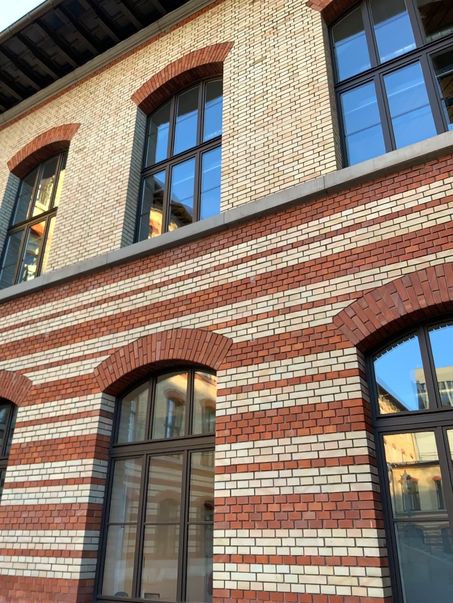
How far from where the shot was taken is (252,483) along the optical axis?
4793 mm

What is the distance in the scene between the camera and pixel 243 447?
4.98 m

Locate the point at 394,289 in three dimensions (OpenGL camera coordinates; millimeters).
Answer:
(1606, 53, -4820)

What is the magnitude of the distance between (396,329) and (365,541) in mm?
1872

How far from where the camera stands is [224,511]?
488 centimetres

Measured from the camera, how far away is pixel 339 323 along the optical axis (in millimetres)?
4918

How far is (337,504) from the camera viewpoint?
4277mm

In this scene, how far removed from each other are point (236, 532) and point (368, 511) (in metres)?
1.28

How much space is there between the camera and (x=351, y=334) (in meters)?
4.84

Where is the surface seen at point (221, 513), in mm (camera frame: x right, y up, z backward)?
(-36, -2114, -4891)

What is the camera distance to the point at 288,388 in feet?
16.2

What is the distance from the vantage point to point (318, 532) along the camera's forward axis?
4254 mm

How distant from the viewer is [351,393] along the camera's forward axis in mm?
4617

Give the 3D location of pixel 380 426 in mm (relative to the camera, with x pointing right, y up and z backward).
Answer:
(1403, -1194, -4598)
